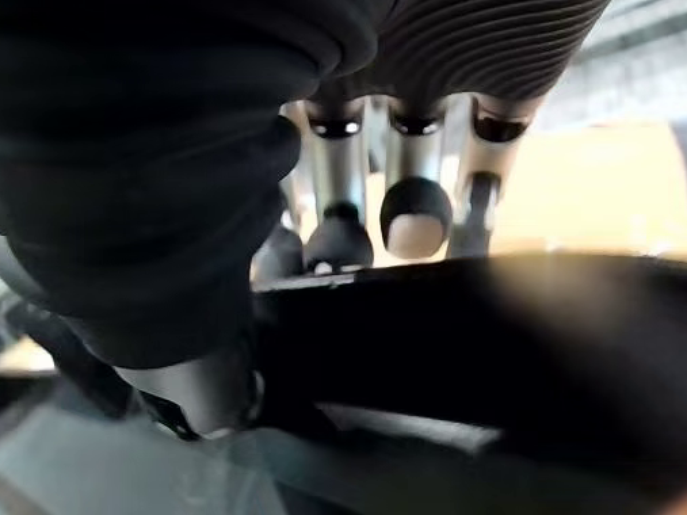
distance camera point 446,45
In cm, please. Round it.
8
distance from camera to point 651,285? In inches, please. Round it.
3
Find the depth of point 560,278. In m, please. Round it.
0.08
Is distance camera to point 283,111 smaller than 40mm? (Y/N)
N
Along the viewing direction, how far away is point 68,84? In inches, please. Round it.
2
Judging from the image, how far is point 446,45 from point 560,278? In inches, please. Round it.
2
